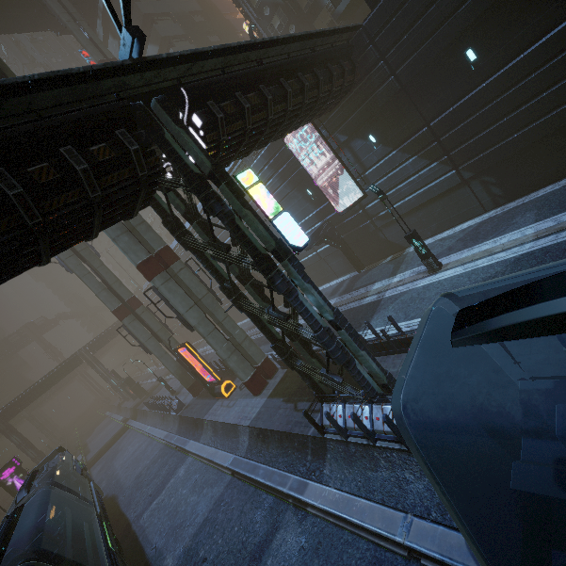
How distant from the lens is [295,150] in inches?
839

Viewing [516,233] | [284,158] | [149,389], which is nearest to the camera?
[516,233]

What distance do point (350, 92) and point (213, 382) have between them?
815 inches

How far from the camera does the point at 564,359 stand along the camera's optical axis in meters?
7.60

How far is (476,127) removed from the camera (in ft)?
49.6

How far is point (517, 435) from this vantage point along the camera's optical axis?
4504 millimetres

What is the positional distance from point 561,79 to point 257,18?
25690mm

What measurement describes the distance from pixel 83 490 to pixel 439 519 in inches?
884

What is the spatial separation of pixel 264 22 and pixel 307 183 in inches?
700

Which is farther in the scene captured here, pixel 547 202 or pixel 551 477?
pixel 547 202

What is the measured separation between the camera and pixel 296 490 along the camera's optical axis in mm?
10527

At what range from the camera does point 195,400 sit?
2586 centimetres

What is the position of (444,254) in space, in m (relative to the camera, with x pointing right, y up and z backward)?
(8.80, 1.54, -16.53)

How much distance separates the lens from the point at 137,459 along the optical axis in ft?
89.9

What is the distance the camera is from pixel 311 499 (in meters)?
9.77

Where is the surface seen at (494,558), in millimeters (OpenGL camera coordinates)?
(2360, -3079, -3398)

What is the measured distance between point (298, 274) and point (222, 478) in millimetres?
12466

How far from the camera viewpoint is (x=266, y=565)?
9791 millimetres

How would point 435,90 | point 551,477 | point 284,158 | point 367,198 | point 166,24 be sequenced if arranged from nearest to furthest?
point 551,477
point 435,90
point 367,198
point 284,158
point 166,24

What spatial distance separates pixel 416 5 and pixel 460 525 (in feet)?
61.8

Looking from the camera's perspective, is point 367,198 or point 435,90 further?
point 367,198

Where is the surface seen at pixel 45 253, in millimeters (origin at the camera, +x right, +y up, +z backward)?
(-5661, 696, -7105)

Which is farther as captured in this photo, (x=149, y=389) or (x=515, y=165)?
(x=149, y=389)
